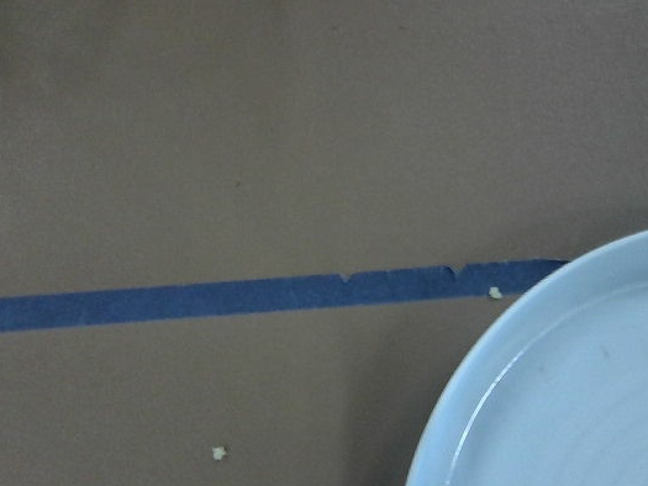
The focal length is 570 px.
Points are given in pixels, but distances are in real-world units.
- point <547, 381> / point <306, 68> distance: 0.117 metres
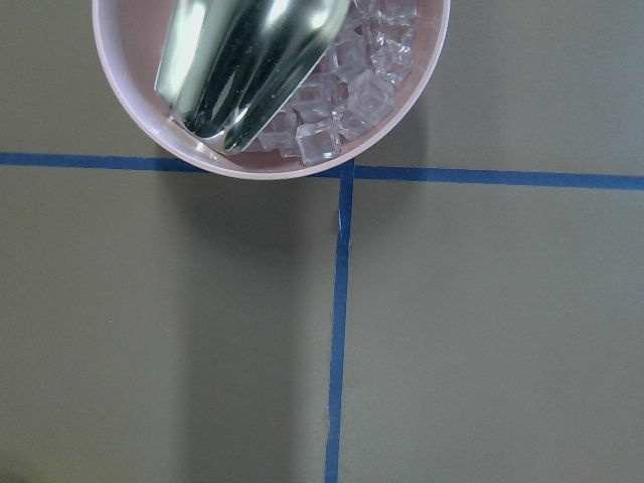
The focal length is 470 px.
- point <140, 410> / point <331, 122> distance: 0.266 metres
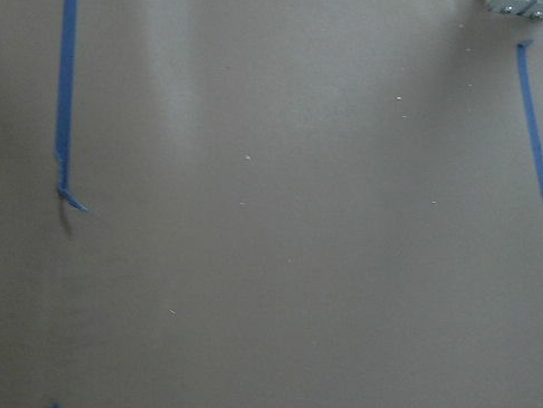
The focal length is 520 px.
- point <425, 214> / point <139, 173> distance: 0.226 metres
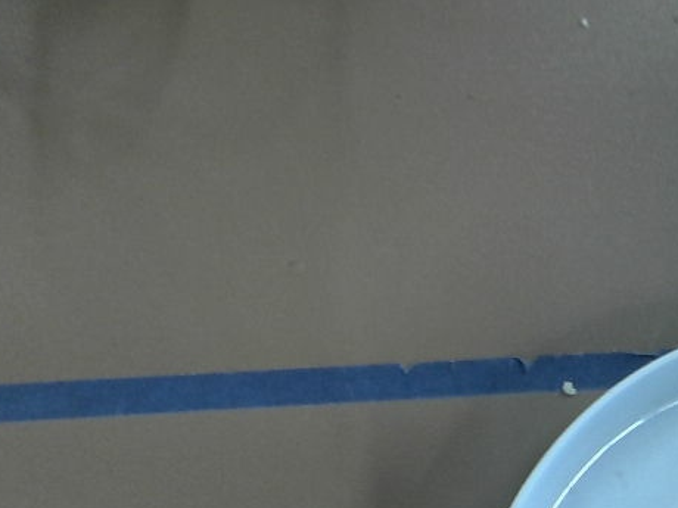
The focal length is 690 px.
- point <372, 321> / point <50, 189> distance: 0.097 metres
